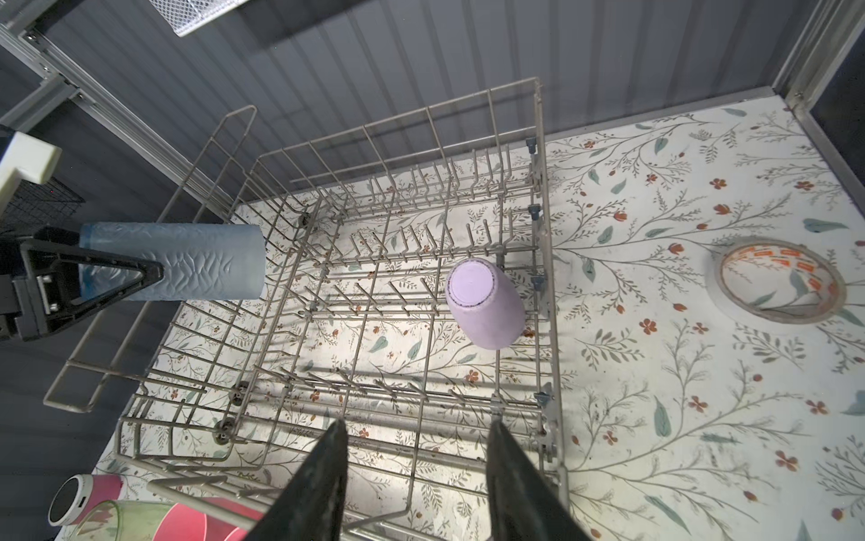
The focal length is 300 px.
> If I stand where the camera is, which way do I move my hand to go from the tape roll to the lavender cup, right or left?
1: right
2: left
2: left
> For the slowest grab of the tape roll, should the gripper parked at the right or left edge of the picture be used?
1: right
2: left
2: left
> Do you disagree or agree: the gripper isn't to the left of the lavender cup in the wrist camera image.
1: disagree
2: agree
1: disagree
